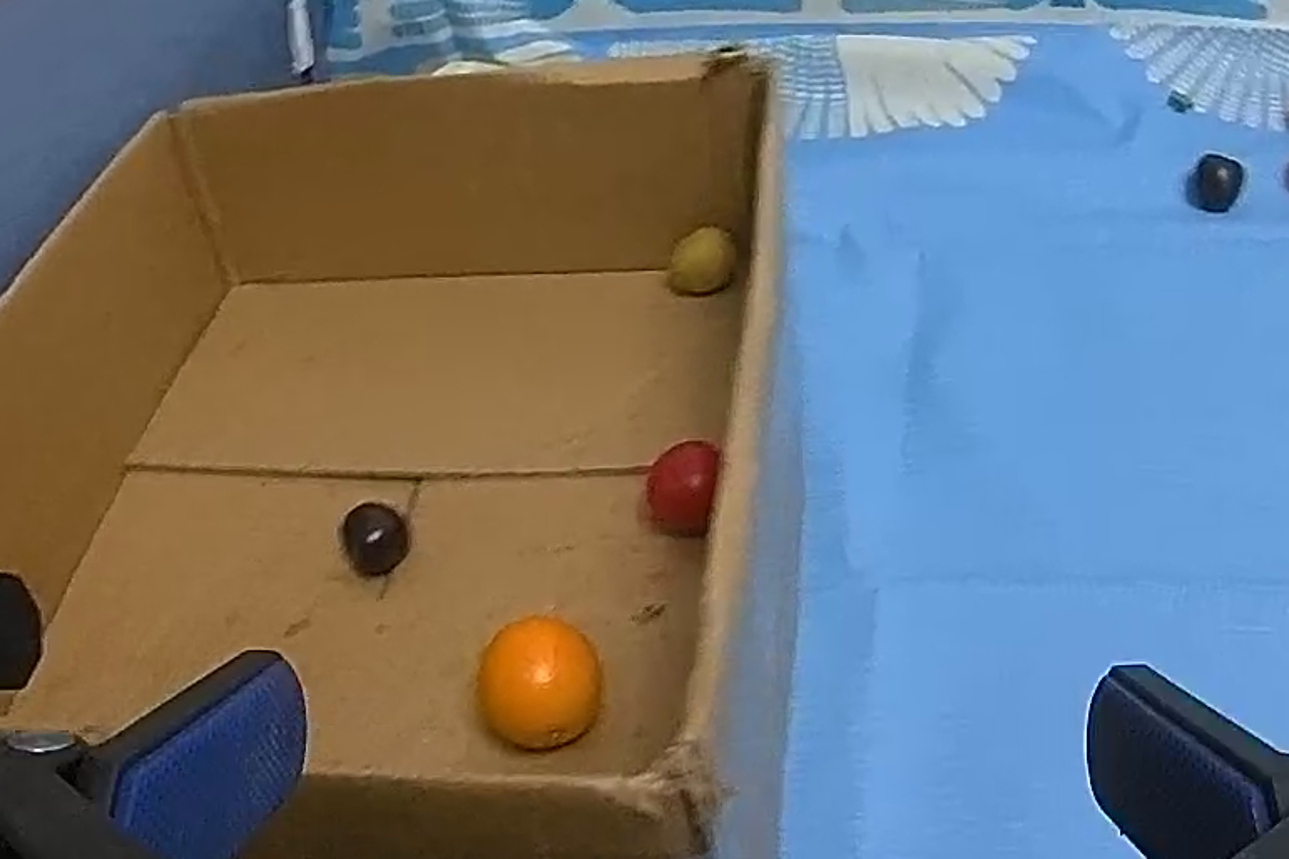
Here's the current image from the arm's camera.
the orange fruit at pixel (539, 674) aperture needed	36 mm.
farther object (the red fruit at pixel (669, 515) | the box)	The box.
depth reading for the orange fruit at pixel (539, 674)	349 mm.
